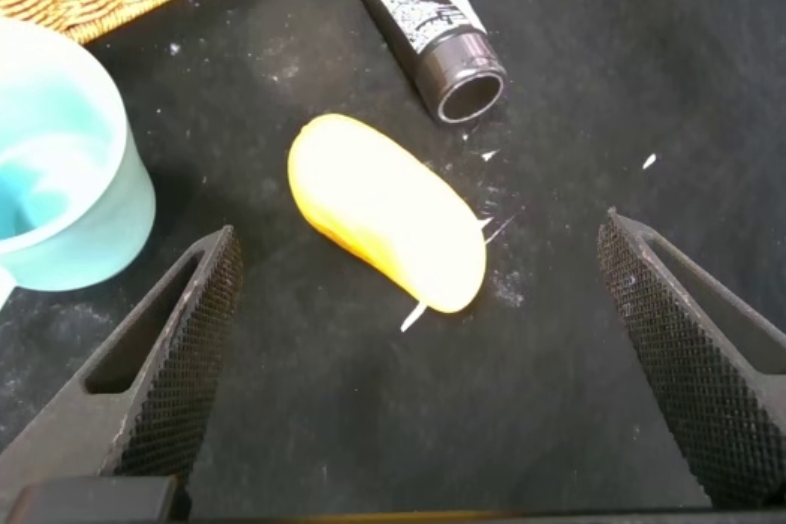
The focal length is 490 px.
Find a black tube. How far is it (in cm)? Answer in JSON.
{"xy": [433, 39], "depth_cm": 27.2}
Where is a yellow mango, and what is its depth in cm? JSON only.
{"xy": [382, 210], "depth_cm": 22.9}
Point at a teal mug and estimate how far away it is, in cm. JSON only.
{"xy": [14, 150], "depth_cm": 21.0}
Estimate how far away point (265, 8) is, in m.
0.29
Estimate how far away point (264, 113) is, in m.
0.27
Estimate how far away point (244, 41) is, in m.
0.28
